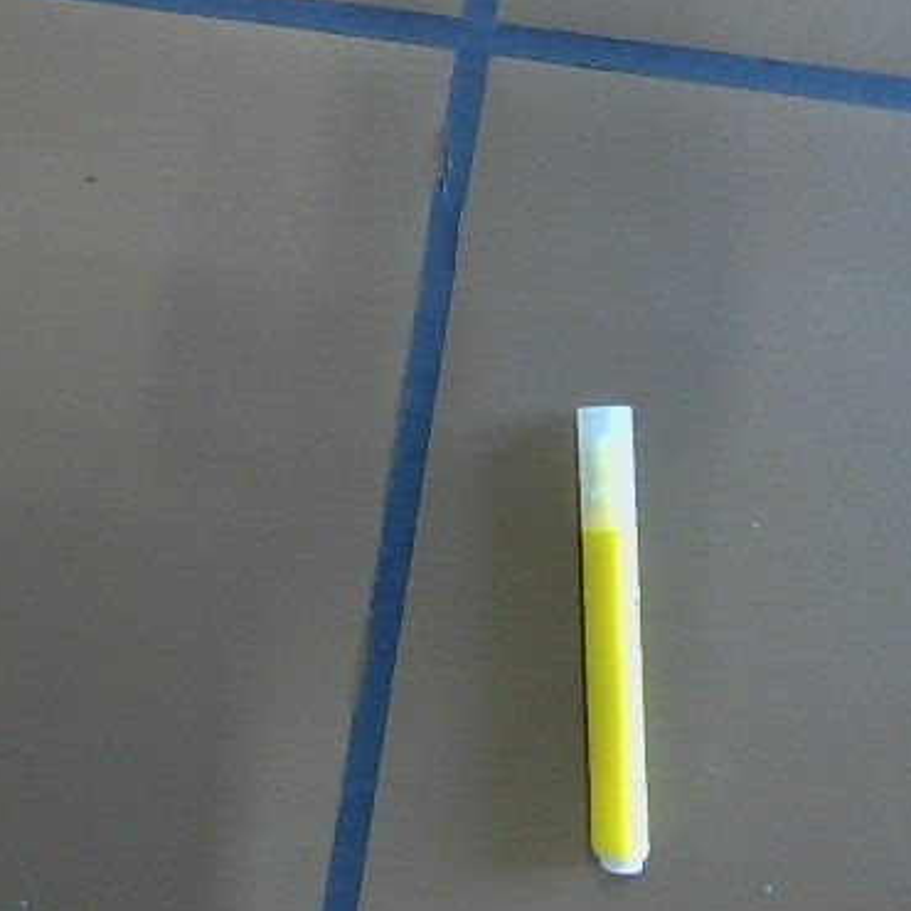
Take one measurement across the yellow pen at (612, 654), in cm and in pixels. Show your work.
Actual span ≈ 13.4 cm
Opposite edges: (603, 406), (621, 874)
Apparent span = √((621 − 603)² + (874 − 406)²) = 468 px
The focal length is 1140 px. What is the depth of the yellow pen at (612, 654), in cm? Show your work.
Distance from the camera = focal length × actual span / apparent span = 1140 × 13.4 / 468 = 32.6 cm
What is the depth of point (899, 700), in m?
0.331
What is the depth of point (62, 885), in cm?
34.0
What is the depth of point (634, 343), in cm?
34.0
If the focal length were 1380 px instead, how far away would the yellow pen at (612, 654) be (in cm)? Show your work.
Distance from the camera = focal length × actual span / apparent span = 1380 × 13.4 / 468 = 39.5 cm
